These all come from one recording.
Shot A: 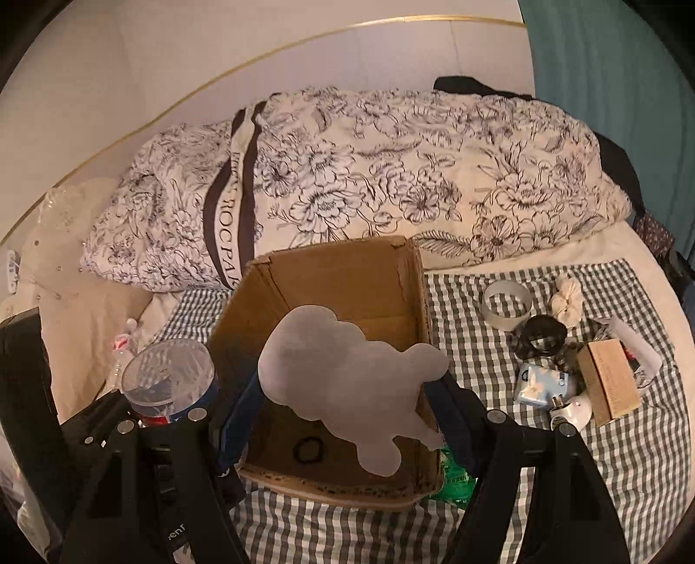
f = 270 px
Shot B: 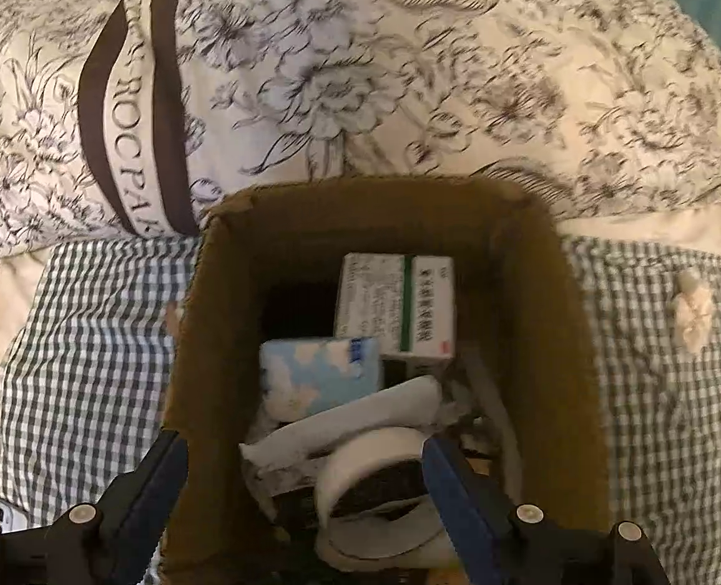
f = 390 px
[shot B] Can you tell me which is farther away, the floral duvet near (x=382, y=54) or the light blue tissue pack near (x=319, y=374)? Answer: floral duvet
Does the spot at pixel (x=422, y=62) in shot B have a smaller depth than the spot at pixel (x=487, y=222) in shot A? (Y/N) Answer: Y.
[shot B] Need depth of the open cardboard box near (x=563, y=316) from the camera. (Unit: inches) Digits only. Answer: 8.2
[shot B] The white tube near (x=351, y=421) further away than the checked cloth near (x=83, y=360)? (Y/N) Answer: N.
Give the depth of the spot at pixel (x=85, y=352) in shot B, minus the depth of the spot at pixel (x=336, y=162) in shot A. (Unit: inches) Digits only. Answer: -5.3
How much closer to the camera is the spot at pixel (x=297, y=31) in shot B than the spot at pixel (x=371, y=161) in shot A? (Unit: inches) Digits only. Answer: 6.0
